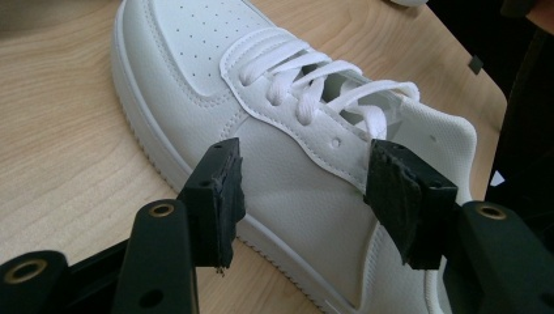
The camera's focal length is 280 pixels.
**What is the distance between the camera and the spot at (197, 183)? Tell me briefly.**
The spot at (197, 183) sits 7 centimetres from the camera.

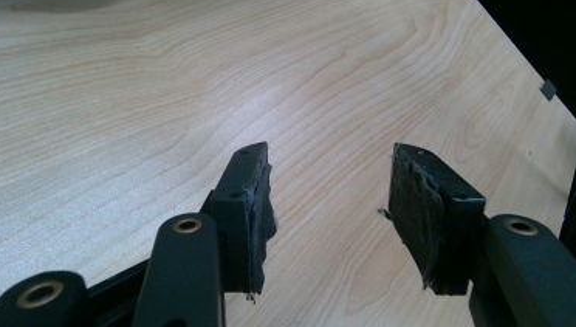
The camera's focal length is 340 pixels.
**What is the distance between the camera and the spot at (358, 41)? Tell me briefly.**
The spot at (358, 41) sits 29 centimetres from the camera.

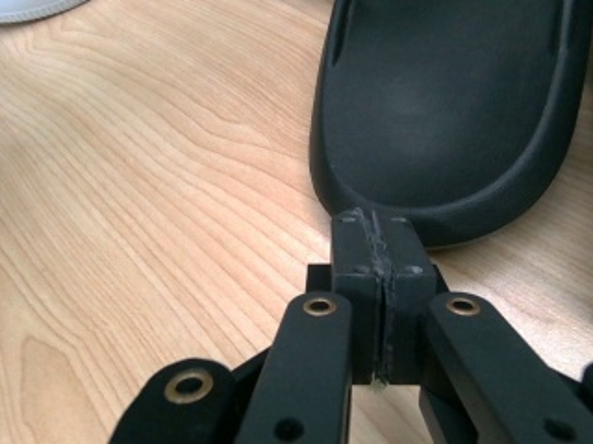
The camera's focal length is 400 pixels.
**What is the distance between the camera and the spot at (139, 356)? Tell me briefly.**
The spot at (139, 356) sits 15 centimetres from the camera.

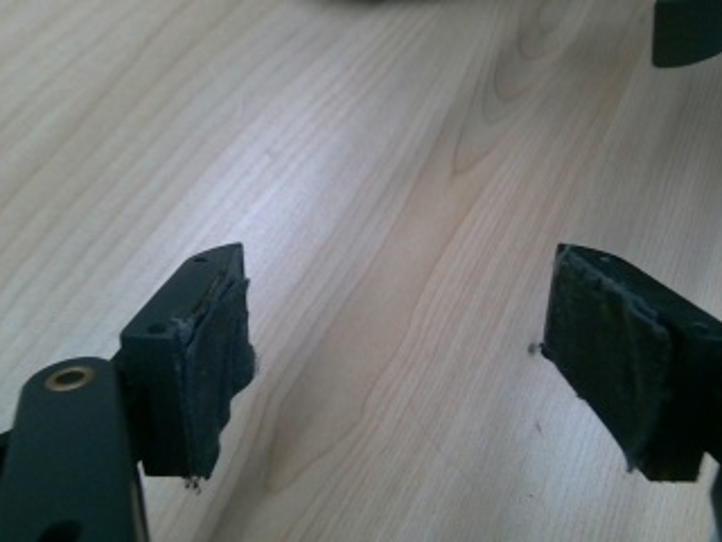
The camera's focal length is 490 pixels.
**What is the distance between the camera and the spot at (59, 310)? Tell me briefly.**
The spot at (59, 310) sits 14 centimetres from the camera.

